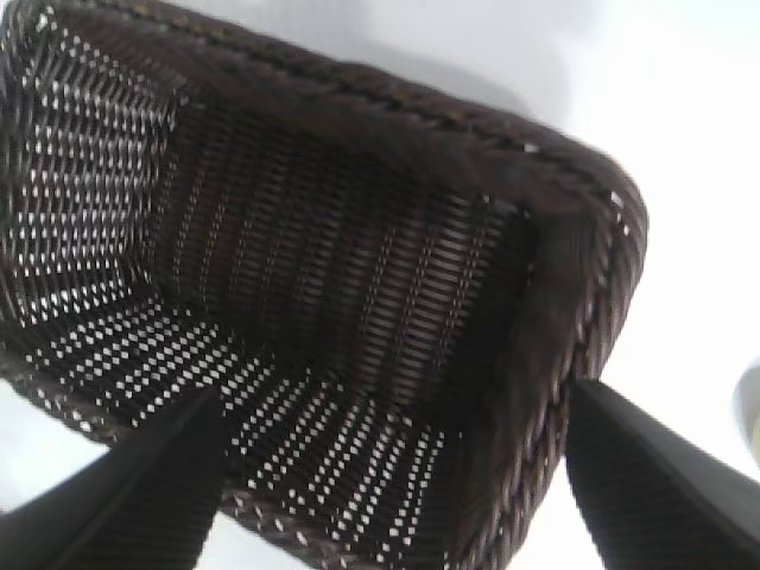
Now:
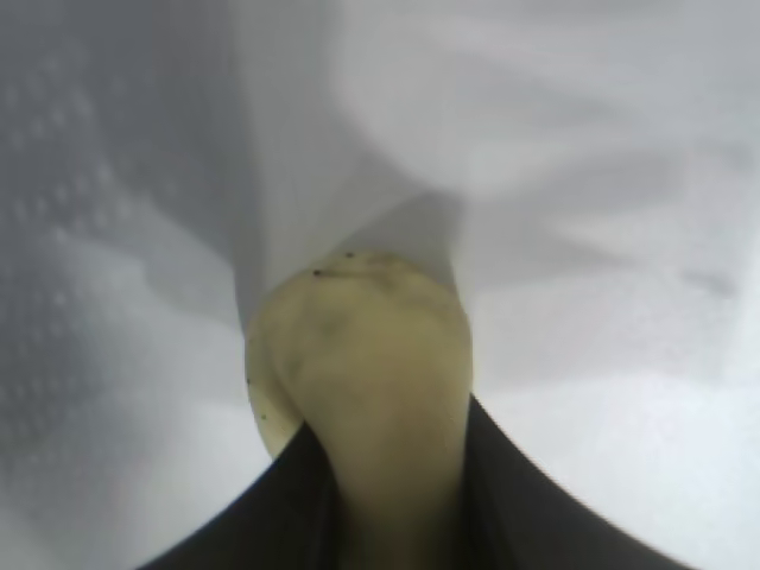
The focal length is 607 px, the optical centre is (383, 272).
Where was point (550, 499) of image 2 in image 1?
on the gripper
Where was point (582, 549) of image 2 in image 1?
on the gripper
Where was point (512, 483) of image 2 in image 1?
on the gripper
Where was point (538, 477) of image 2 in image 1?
on the gripper
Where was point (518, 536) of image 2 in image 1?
on the gripper
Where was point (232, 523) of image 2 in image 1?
on the gripper
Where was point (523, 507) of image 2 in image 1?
on the gripper
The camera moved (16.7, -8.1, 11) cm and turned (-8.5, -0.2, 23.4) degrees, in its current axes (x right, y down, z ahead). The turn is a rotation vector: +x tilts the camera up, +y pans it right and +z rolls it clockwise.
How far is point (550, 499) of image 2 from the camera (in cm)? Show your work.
Match in image 1: it moves with the camera, so can't triangulate
Estimated depth ≈ 7.9 cm
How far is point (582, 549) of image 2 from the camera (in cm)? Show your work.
Match in image 1: it moves with the camera, so can't triangulate
Estimated depth ≈ 6.6 cm
